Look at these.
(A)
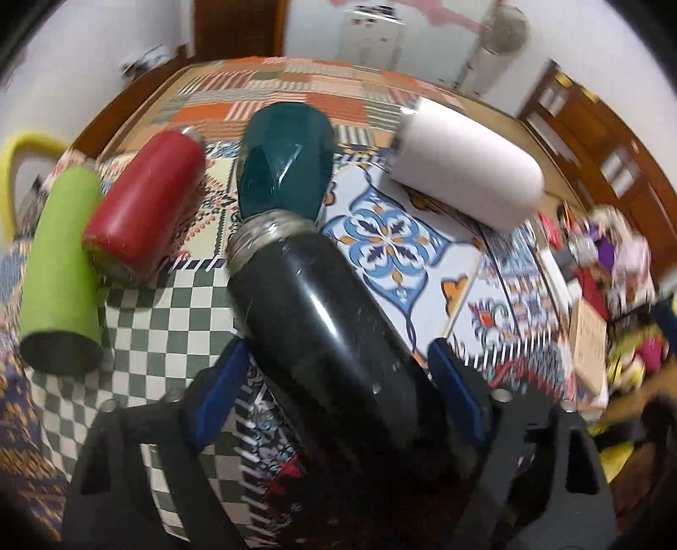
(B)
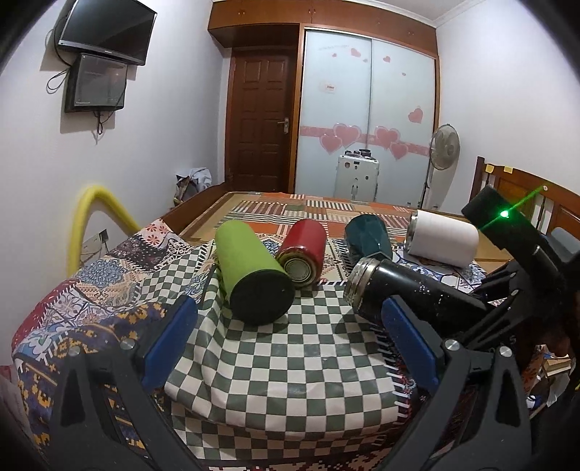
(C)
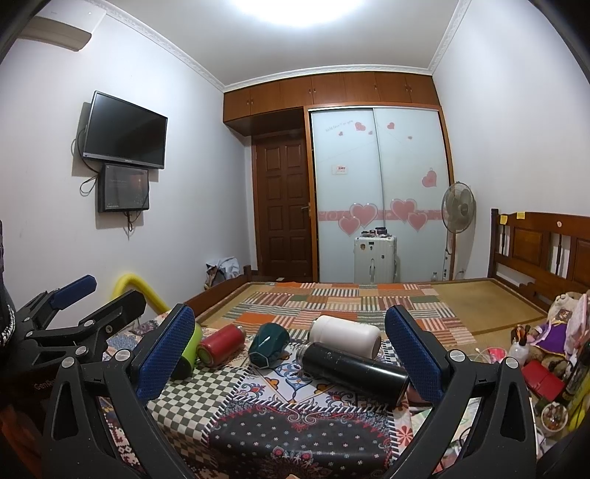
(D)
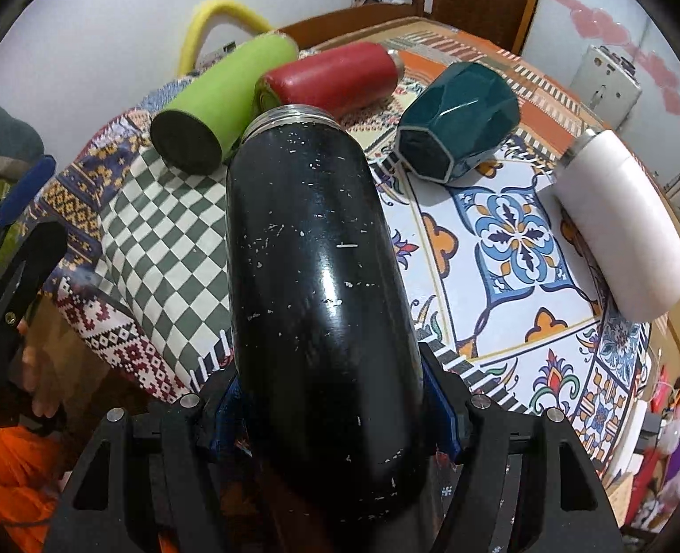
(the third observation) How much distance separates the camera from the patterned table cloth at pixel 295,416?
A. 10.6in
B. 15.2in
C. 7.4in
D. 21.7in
A. 10.6in
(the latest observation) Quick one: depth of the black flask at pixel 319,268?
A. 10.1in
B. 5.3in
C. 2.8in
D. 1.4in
C. 2.8in
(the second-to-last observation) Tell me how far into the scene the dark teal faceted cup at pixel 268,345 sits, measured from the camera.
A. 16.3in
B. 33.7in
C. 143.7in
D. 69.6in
A. 16.3in
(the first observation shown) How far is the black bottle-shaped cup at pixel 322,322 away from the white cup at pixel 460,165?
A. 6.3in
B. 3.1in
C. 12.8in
A. 6.3in
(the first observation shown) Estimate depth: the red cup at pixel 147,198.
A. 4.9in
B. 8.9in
A. 4.9in
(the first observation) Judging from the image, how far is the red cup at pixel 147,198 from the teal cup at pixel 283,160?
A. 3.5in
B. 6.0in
A. 3.5in
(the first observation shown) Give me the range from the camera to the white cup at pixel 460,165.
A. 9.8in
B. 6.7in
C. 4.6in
B. 6.7in
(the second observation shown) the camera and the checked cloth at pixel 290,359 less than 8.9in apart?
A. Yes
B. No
A. Yes
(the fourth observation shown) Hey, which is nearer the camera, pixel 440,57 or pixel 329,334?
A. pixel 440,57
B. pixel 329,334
B. pixel 329,334
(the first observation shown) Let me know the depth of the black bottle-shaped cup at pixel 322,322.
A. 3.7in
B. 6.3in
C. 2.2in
A. 3.7in
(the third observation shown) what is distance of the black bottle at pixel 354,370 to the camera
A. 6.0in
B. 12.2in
B. 12.2in
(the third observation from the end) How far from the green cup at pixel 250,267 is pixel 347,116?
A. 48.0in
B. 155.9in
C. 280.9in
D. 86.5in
D. 86.5in
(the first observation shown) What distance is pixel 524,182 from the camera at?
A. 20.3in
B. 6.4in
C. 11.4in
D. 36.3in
B. 6.4in
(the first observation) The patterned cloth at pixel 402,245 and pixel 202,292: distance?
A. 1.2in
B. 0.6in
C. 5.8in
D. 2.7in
C. 5.8in
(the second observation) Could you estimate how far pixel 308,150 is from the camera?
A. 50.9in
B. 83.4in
B. 83.4in
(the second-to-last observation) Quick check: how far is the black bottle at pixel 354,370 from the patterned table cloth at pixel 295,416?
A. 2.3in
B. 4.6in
B. 4.6in
